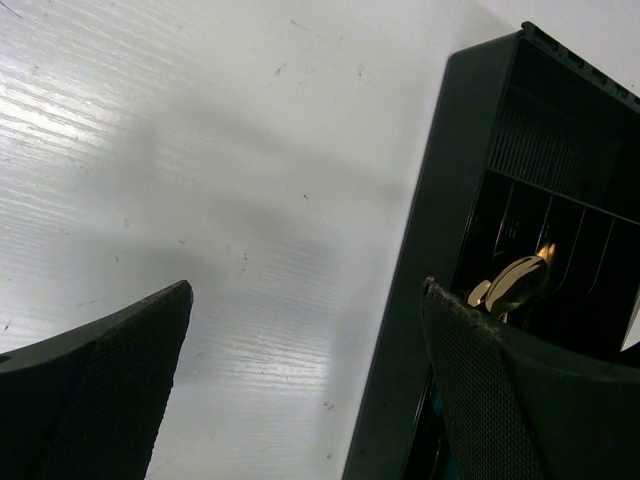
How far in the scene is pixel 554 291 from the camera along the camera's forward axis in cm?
30.1

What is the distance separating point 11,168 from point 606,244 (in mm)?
389

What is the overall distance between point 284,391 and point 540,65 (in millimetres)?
256

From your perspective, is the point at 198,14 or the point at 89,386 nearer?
the point at 89,386

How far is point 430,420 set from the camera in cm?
28.0

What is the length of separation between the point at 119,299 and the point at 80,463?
0.125 metres

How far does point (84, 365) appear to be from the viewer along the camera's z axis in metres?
0.081

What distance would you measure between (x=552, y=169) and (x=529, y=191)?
7.1cm

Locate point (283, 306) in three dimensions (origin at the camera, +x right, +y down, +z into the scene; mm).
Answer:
(-22, 37, 235)

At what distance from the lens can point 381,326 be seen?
270 mm

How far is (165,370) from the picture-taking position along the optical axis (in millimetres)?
123

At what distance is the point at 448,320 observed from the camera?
11.3 centimetres

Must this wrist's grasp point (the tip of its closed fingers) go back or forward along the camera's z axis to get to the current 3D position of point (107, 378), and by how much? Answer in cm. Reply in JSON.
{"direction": "back", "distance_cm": 6.0}

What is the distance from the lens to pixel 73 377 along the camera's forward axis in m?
0.078

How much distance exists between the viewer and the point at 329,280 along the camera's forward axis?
0.807 ft

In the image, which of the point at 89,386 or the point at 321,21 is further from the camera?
the point at 321,21

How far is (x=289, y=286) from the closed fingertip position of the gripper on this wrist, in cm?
8.6

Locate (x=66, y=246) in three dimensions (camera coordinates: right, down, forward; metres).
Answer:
(-0.117, 0.001, 0.180)

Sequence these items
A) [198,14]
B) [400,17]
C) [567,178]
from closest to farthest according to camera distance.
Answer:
[198,14] → [400,17] → [567,178]

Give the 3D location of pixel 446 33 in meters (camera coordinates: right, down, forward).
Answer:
(0.081, -0.135, 0.249)

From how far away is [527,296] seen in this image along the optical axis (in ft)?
0.895

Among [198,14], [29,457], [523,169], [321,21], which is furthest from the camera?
[523,169]

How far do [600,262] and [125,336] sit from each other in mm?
348

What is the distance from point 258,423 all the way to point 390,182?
0.173 meters

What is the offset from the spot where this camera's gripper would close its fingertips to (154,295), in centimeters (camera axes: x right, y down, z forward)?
(-4.8, 0.0, -2.2)

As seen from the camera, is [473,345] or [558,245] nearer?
[473,345]

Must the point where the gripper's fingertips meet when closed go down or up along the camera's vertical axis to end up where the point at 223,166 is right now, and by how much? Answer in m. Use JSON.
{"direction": "up", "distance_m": 0.057}
